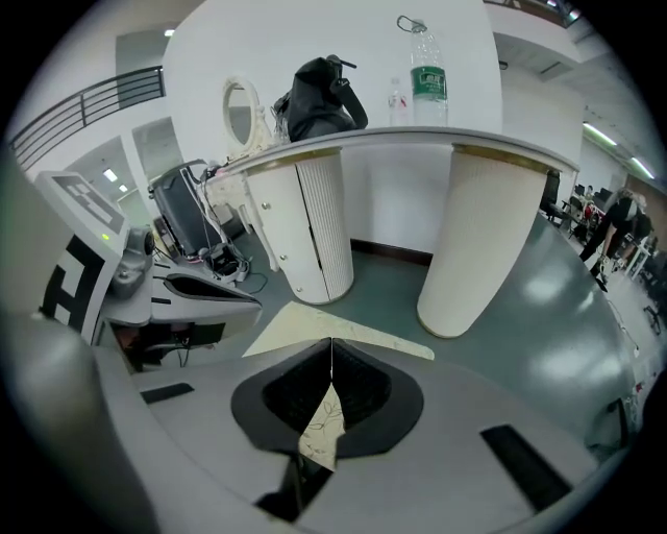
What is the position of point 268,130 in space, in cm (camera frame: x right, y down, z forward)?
(-49.4, -101.2, 93.3)

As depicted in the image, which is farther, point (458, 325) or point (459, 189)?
point (458, 325)

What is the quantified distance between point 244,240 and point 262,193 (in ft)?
5.027

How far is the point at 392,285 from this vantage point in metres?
0.922

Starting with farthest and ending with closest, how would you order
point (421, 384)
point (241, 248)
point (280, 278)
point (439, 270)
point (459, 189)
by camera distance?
point (241, 248) > point (280, 278) > point (439, 270) > point (459, 189) > point (421, 384)

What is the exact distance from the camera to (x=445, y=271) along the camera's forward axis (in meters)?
0.492

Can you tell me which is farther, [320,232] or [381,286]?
[381,286]

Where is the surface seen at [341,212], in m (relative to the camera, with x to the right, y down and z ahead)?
(0.032, -0.222, 0.650)

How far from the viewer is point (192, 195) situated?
4.229 feet

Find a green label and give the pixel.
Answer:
[429, 78]

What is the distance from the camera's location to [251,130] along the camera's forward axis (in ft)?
3.184

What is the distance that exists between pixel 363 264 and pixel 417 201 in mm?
537

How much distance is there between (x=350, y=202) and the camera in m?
1.018

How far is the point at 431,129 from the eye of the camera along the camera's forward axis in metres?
0.208

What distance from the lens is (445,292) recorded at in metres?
0.515

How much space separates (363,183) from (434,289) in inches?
27.93

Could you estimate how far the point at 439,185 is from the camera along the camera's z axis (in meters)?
0.673

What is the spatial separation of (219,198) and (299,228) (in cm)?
97.6
